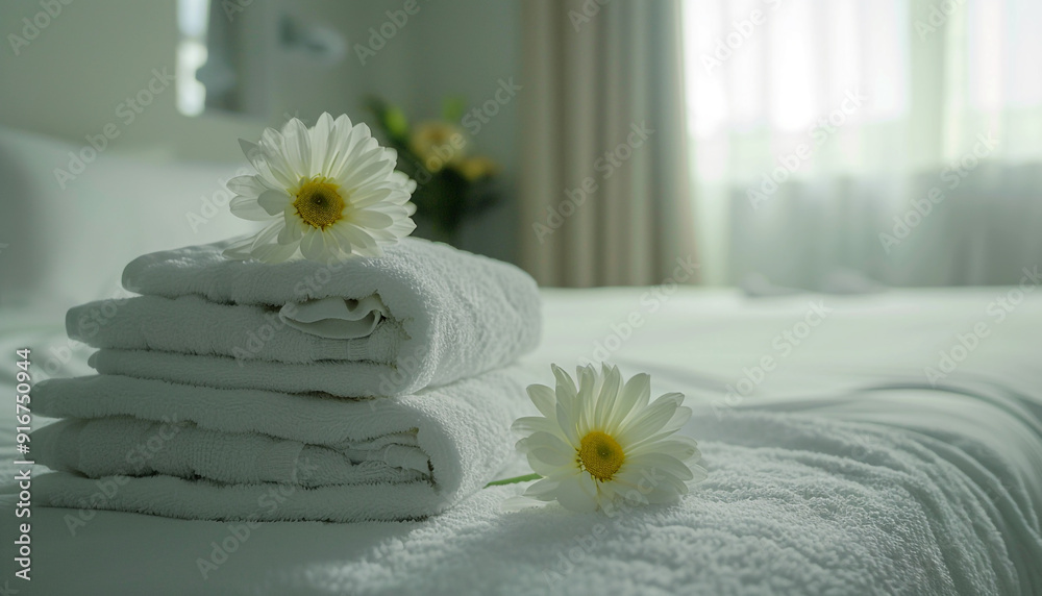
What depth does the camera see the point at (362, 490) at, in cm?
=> 56.0 cm
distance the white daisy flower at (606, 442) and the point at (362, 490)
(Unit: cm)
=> 14.4 cm
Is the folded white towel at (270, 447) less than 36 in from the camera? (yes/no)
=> Yes
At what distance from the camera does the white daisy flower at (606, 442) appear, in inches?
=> 21.7 in
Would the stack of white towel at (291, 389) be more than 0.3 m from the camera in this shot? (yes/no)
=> Yes
